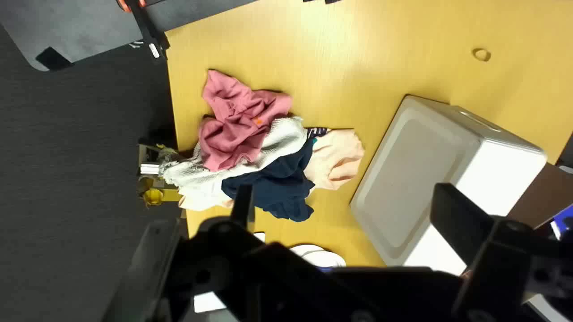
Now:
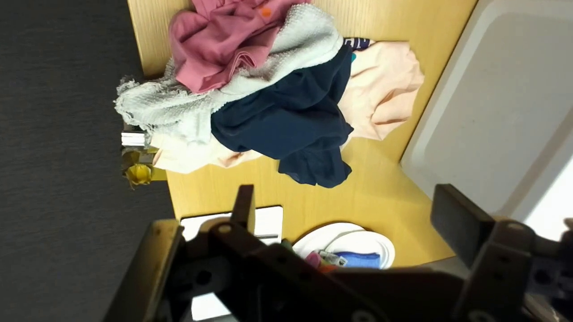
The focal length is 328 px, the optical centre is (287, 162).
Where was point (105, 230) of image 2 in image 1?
[114, 235]
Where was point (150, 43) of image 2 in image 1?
[184, 132]
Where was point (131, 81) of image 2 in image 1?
[174, 161]
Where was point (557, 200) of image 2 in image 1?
[424, 245]
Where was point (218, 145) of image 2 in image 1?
[224, 195]
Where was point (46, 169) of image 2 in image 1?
[69, 183]
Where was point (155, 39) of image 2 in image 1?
[187, 130]
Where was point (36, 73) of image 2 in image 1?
[69, 107]
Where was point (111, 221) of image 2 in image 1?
[119, 228]
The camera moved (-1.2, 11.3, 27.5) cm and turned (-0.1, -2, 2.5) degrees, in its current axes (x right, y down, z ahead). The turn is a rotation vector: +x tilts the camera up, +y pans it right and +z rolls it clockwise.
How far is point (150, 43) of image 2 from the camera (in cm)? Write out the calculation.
Match in image 1: (184, 132)
Lens distortion: small
With the camera's turn undone = (184, 132) rotated by (0.1, 2, -2.5) degrees = (195, 136)
Disparity in y = 136 - 43 = 93 px
Pixels from centre = 136 - 162 = -26 px
Depth = (focal length * move down - pixels from centre * move ahead) / disparity = (328 * 11.3 - (-26) * 27.5) / 93 = (3706.4 - (-715)) / 93 = 4421.4 / 93 = 47.5 cm
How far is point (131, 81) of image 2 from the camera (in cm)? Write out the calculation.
Match in image 1: (174, 161)
Lens distortion: small
With the camera's turn undone = (174, 161) rotated by (0.1, 2, -2.5) degrees = (187, 165)
Disparity in y = 165 - 81 = 84 px
Pixels from centre = 165 - 162 = 3 px
Depth = (focal length * move down - pixels from centre * move ahead) / disparity = (328 * 11.3 - 3 * 27.5) / 84 = (3706.4 - 82.5) / 84 = 3623.9 / 84 = 43.1 cm
